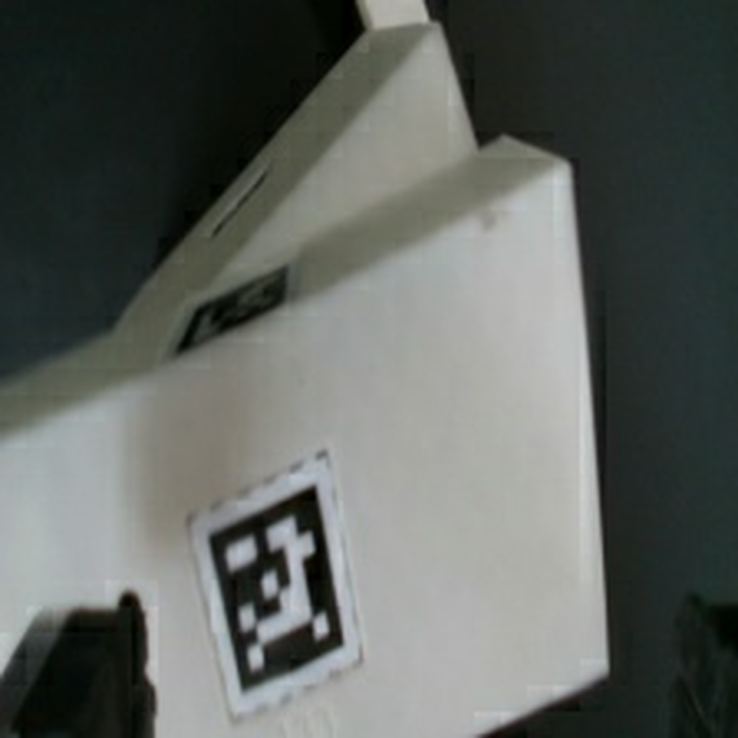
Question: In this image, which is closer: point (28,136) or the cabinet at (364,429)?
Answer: cabinet at (364,429)

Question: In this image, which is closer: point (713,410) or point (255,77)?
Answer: point (255,77)

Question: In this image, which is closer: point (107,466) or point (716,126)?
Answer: point (107,466)

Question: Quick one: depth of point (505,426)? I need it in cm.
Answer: 9.4

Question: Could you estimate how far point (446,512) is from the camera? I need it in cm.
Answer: 9.6

